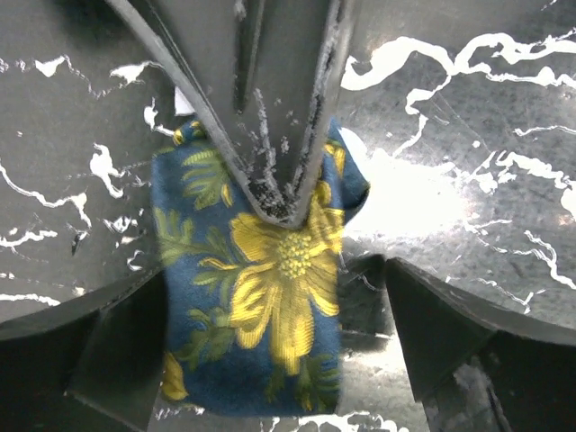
Prompt: how much left or right till im lined up with the fabric at (253, 350)
I need it in m. Tell me briefly.
Response: Just about 0.007 meters to the left.

Prompt: Tell me how far into the scene the fabric at (253, 350) sits, measured from the camera. I need it in m. Answer in a sentence.
Response: It's 0.093 meters away.

